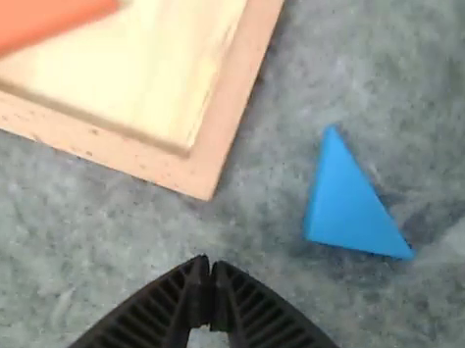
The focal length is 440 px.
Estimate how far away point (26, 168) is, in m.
0.128
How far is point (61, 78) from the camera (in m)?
0.125
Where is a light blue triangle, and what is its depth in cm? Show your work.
Location: (345, 208)
Edges: (304, 233), (374, 190)
Size in pixels = √((374 − 304)² + (233 − 190)²) = 82 px
Actual size ≈ 2.4 cm
Distance = focal length × actual size / size in pixels = 440 × 2.4 / 82 = 12.9 cm
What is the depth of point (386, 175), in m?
0.139
